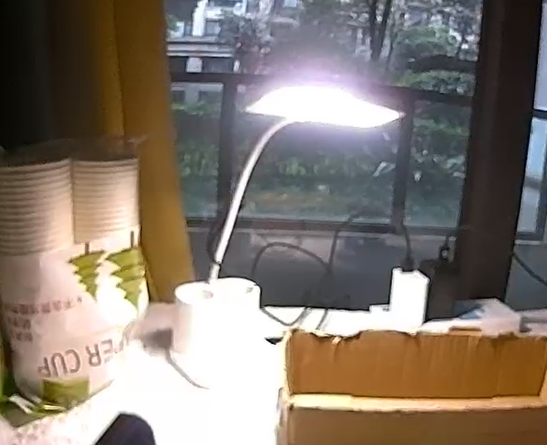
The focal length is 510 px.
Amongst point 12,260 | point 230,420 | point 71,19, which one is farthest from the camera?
point 71,19

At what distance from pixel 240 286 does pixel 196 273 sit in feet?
0.49

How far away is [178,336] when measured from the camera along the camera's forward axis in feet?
1.63

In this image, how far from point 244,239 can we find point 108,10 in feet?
1.21

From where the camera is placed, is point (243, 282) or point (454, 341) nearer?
point (454, 341)

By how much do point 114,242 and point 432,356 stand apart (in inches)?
11.93

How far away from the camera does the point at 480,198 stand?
69.0 cm

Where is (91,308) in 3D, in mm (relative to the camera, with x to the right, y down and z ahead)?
(-156, 69, 408)

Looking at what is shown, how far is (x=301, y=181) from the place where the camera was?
0.72 meters

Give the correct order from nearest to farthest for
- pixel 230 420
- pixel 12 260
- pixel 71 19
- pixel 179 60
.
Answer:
pixel 12 260, pixel 230 420, pixel 71 19, pixel 179 60

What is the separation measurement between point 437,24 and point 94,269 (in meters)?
0.57

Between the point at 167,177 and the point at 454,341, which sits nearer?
the point at 454,341

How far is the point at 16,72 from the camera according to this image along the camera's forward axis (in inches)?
19.16

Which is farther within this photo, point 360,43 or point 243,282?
point 360,43

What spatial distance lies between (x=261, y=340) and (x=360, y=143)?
1.076ft

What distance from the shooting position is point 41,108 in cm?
50.9

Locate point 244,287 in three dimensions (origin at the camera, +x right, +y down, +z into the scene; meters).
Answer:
(-0.032, 0.068, 0.538)

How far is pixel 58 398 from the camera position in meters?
0.40

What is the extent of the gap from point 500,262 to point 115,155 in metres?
0.56

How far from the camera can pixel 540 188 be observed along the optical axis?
2.26m

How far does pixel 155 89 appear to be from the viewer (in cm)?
54.0

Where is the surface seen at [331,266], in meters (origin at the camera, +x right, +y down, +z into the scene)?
(0.084, 0.064, 0.741)

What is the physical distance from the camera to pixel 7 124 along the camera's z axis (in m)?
0.50
